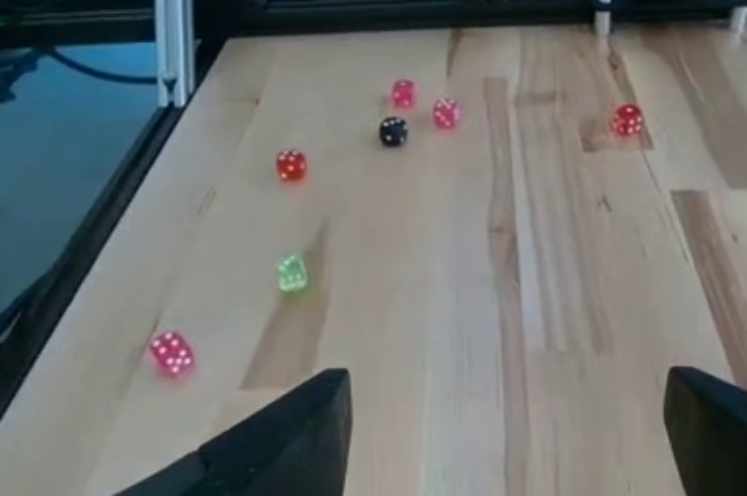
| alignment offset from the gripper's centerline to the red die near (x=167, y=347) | 5.5 in left, 2.7 in down |
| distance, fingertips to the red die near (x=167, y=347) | 8.5 in |
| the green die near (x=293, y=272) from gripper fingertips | 8.9 in |
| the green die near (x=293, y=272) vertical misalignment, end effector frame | 2.0 in down |
